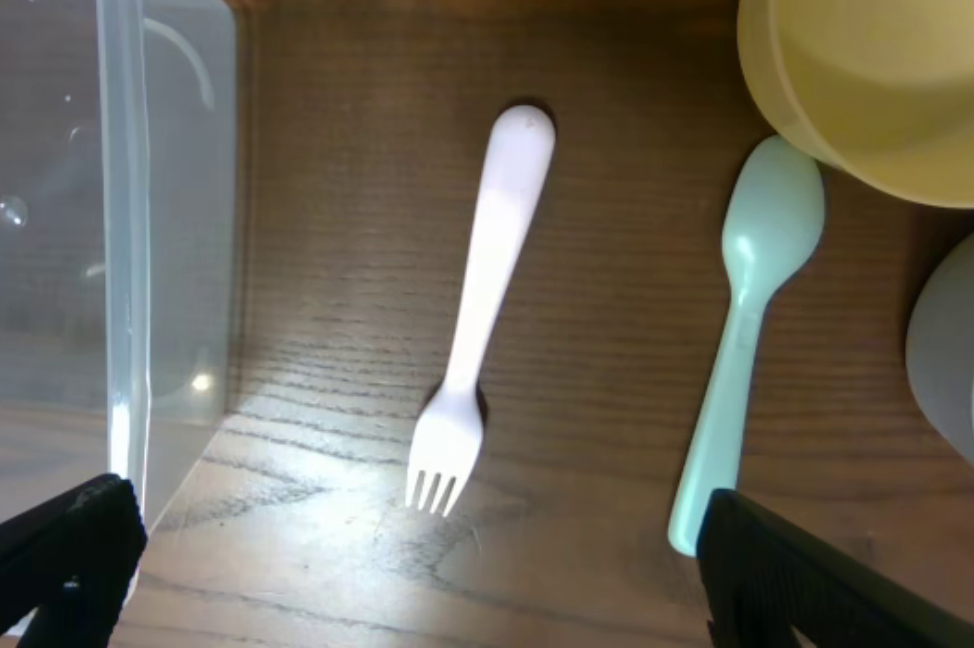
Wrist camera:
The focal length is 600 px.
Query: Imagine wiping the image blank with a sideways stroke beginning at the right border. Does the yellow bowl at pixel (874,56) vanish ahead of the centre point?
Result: yes
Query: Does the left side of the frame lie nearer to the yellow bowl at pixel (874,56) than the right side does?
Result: no
